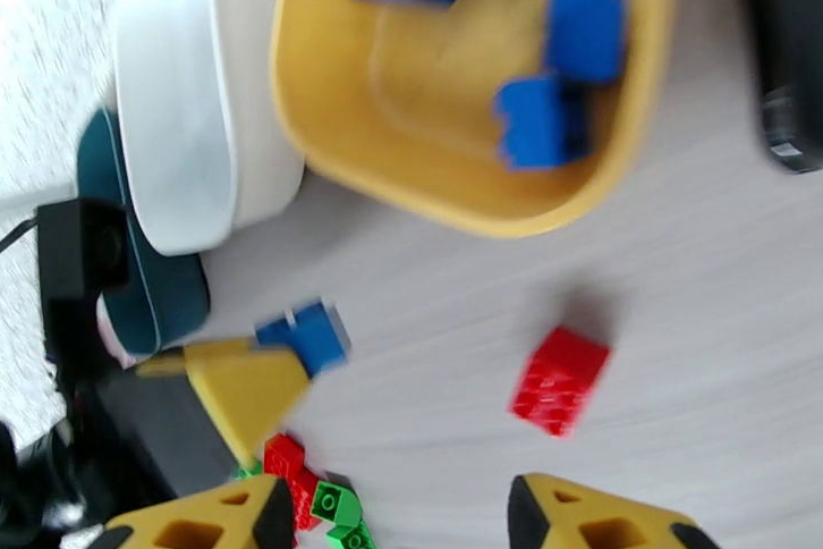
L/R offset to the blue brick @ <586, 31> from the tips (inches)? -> 2.6 inches to the right
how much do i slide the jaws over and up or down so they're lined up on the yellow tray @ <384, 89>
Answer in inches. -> 0.6 inches to the left, 2.2 inches up
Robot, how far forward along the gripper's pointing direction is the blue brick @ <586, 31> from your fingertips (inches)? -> 5.0 inches
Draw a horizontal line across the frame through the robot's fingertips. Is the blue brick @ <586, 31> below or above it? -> above
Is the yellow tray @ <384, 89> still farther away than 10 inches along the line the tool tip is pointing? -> no
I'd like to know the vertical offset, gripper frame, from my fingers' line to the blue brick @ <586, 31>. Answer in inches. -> 3.6 inches up
